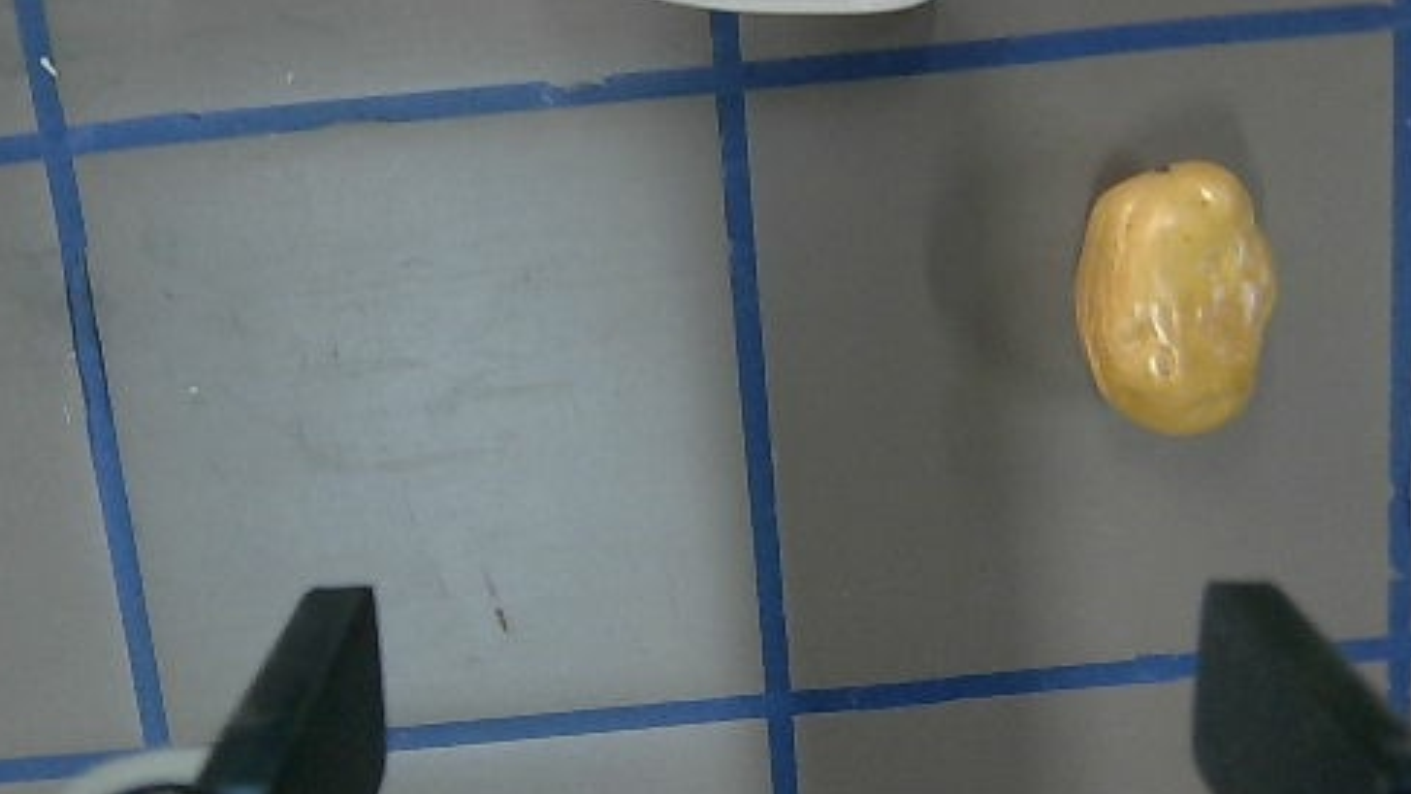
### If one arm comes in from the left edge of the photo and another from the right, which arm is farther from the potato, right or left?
Left.

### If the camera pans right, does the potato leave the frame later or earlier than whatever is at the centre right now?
Later.

